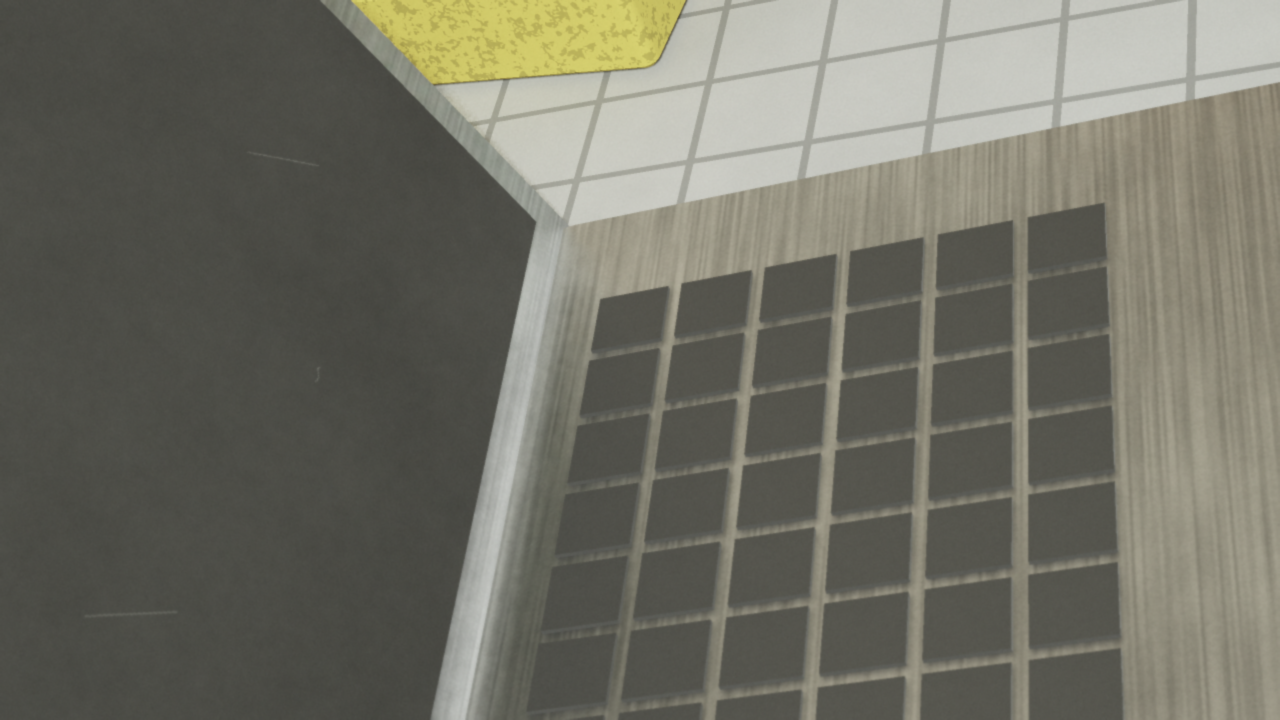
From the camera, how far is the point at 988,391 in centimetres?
45.5

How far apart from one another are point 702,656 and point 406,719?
55 millimetres

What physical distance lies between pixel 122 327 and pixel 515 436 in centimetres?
11.0

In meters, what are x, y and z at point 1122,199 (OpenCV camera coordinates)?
(0.098, -0.033, 0.481)

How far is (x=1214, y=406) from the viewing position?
43.3cm

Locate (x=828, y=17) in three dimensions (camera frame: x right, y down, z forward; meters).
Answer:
(0.047, -0.085, 0.582)

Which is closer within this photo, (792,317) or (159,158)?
(159,158)

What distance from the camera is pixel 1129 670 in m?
0.399

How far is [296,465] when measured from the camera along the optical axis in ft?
1.415

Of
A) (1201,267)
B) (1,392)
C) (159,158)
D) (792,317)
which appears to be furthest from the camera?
(792,317)

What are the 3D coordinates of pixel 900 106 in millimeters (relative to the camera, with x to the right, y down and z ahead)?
(60, -59, 548)

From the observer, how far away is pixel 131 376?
404 millimetres

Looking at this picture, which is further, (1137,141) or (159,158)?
(1137,141)

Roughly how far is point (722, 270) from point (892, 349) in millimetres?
53

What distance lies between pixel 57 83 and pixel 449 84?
214 millimetres

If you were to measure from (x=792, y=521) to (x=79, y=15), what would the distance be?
0.532ft

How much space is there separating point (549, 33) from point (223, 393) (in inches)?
7.87

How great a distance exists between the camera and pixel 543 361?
51.0 cm

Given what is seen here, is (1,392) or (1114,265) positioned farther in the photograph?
(1114,265)

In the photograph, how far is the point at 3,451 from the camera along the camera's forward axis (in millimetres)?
374

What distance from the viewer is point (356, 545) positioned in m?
0.437

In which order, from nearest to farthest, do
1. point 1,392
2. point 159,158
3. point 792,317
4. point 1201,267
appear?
point 1,392, point 159,158, point 1201,267, point 792,317

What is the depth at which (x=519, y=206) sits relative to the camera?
0.527 metres
